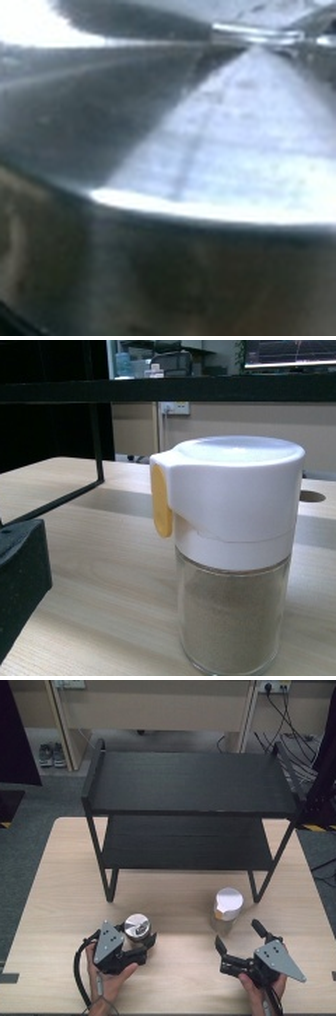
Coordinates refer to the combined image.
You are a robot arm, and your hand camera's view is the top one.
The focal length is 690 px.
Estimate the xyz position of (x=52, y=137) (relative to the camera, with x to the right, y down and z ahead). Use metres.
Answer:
(-0.010, -0.003, 0.059)

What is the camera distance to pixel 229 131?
0.061 metres

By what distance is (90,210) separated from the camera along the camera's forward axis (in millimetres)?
53

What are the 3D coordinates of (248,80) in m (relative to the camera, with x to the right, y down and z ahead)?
(0.008, -0.008, 0.069)

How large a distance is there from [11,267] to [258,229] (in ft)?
0.075

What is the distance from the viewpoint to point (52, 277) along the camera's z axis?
57mm

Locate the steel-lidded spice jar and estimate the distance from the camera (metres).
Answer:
(239, 245), 0.051 metres

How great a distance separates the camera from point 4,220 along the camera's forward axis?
5.8 centimetres

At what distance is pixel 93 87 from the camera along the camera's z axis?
6.7cm

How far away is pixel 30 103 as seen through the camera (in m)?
0.064

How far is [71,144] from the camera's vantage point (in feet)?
0.191

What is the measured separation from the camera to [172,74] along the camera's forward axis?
7.0 centimetres
